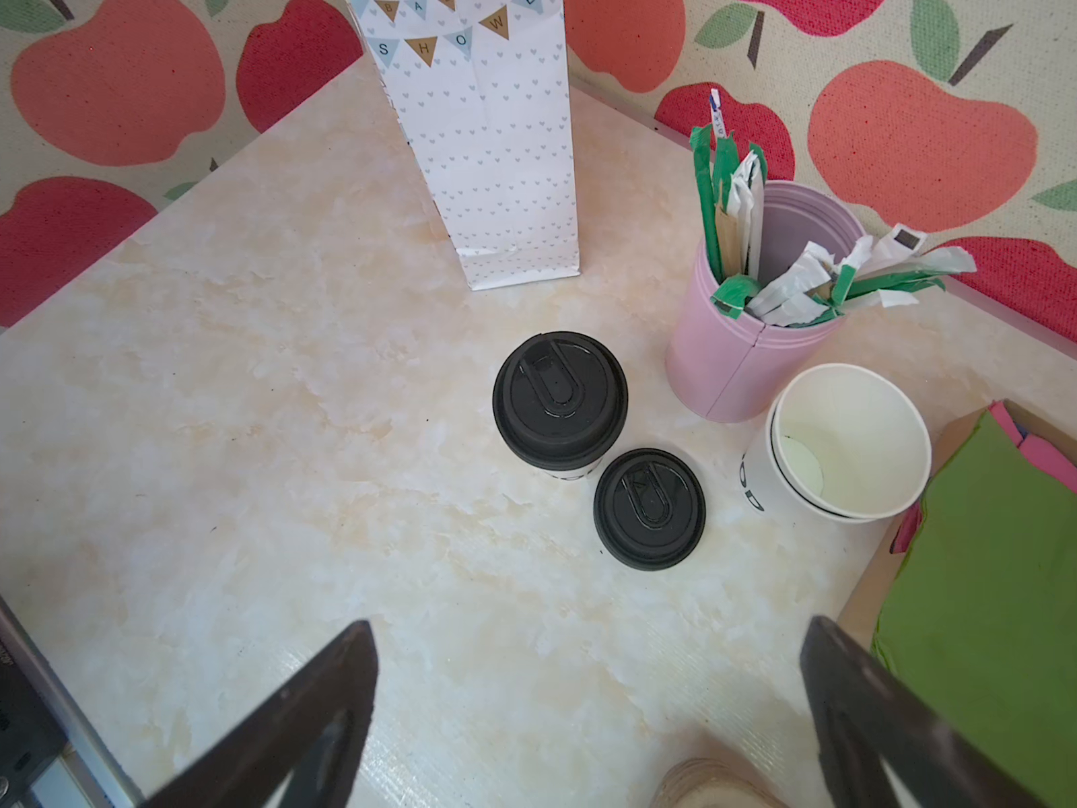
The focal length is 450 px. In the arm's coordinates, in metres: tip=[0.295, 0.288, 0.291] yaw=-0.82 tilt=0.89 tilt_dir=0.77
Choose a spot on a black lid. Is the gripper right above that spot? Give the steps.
Black lid: pixel (650, 503)
Going straight down, the gripper lands at: (590, 612)
Error right in the image ≈ 0.047 m
Error up in the image ≈ 0.072 m
Image right, in the arm's axes = (cos(yaw), sin(yaw)) = (cos(-0.82), sin(-0.82)) = (0.682, -0.731)
Image up, in the arm's axes = (-sin(yaw), cos(yaw)) = (0.731, 0.682)
Move = error right * image right + error up * image up = 0.047 * (0.682, -0.731) + 0.072 * (0.731, 0.682) = (0.085, 0.015) m
Goal = tip + move = (0.295, 0.288) + (0.085, 0.015) = (0.380, 0.303) m
Length of the move = sqrt(0.085^2 + 0.015^2) = 0.086 m
Lined up (within 0.02 m)? 0.086 >= 0.02, so no
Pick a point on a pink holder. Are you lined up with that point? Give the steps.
Pink holder: pixel (731, 360)
Going straight down, the gripper lands at: (590, 612)
Error right in the image ≈ 0.096 m
Error up in the image ≈ 0.146 m
Image right, in the arm's axes = (cos(yaw), sin(yaw)) = (cos(-0.82), sin(-0.82)) = (0.682, -0.731)
Image up, in the arm's axes = (-sin(yaw), cos(yaw)) = (0.731, 0.682)
Move = error right * image right + error up * image up = 0.096 * (0.682, -0.731) + 0.146 * (0.731, 0.682) = (0.172, 0.029) m
Goal = tip + move = (0.295, 0.288) + (0.172, 0.029) = (0.467, 0.317) m
Length of the move = sqrt(0.172^2 + 0.029^2) = 0.174 m
Lined up (within 0.02 m)? 0.174 >= 0.02, so no
